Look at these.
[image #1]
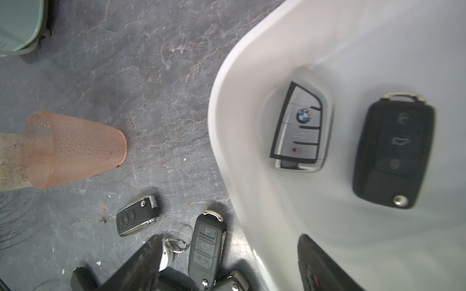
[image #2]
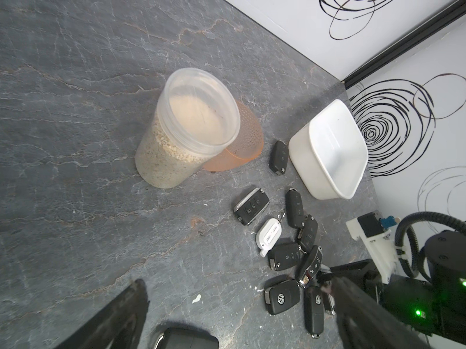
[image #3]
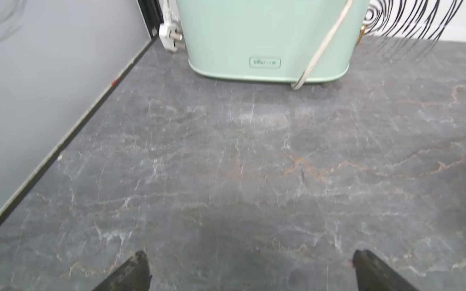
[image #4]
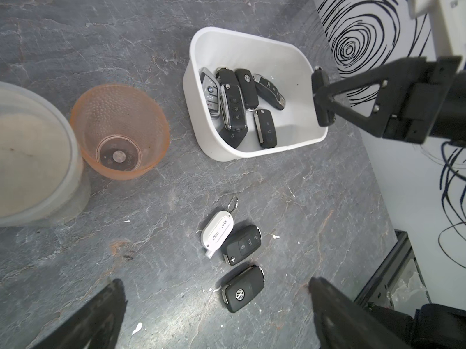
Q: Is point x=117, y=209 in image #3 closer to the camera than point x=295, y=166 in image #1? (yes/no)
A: no
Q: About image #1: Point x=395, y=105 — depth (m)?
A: 0.109 meters
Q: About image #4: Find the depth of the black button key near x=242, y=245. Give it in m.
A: 0.268 meters
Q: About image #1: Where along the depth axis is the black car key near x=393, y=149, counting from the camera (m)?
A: 0.109 meters
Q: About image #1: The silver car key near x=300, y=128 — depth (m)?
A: 0.129 meters
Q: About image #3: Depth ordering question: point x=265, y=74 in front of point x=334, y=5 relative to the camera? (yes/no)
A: no
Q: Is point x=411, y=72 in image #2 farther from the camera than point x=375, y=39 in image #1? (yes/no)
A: yes
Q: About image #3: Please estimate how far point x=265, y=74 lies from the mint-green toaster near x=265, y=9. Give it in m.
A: 0.076 meters
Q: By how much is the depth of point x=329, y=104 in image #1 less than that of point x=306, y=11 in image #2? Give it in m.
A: 0.391 meters
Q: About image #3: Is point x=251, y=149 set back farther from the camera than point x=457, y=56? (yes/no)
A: no
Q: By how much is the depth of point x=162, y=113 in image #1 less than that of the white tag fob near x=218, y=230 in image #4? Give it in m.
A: 0.050 meters
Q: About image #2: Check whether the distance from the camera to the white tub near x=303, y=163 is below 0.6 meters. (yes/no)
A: yes
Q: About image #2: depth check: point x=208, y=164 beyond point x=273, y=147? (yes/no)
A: no
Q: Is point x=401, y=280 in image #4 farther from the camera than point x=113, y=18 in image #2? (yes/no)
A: yes
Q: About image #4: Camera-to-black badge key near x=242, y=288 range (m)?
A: 0.256 meters
